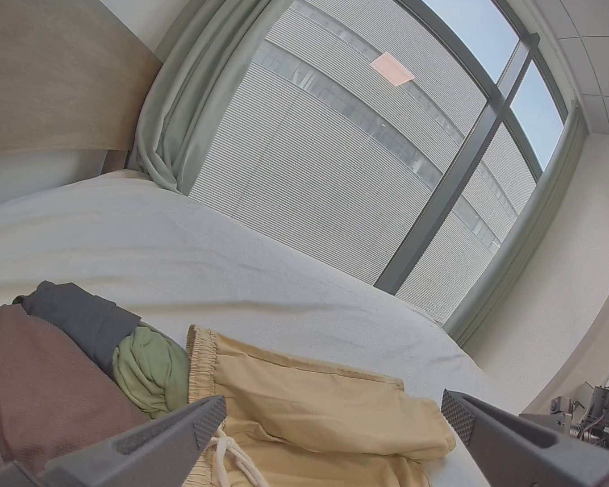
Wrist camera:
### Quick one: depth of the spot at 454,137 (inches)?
51.8 in

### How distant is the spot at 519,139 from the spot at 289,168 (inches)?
71.0 in

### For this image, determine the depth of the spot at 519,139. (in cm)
131.5 cm

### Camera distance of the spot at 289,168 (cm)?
118.7 cm

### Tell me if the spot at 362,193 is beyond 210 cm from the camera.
nope

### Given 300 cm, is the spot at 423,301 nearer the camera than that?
yep

